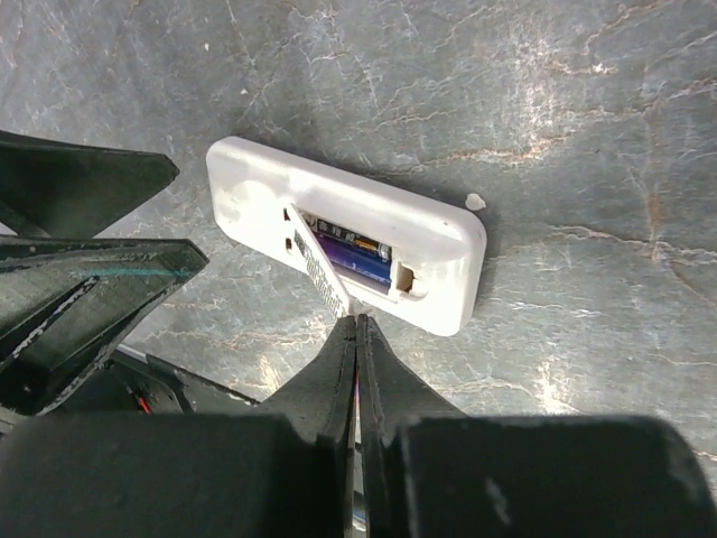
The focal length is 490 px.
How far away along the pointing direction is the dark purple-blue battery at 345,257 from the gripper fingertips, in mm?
40 mm forward.
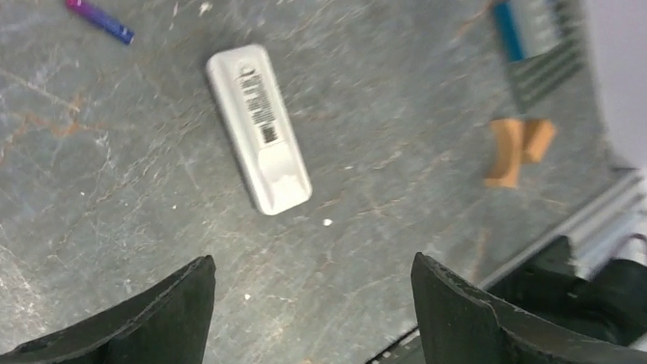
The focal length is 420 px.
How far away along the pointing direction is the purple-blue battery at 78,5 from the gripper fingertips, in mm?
202 mm forward.
